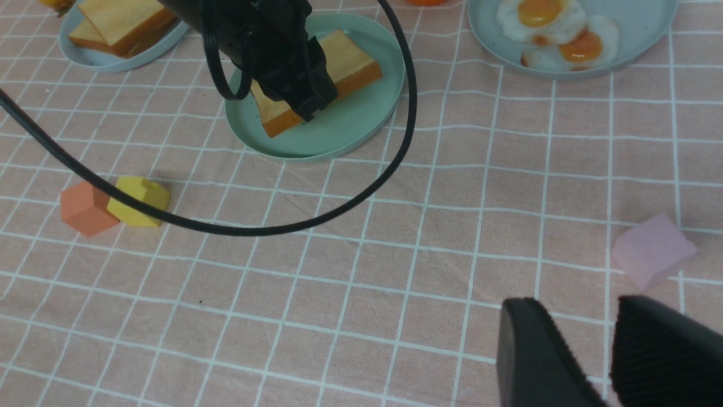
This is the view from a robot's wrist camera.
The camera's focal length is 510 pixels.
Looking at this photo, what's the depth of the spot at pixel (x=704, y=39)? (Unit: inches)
17.8 inches
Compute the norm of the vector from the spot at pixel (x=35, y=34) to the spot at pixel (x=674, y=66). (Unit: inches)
30.5 inches
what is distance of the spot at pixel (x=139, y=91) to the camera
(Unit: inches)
23.3 inches
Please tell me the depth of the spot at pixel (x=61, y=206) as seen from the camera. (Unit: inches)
19.1 inches
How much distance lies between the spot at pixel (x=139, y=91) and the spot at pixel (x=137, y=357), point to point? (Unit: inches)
12.4 inches
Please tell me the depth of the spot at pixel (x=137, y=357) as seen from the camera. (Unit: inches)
16.9 inches
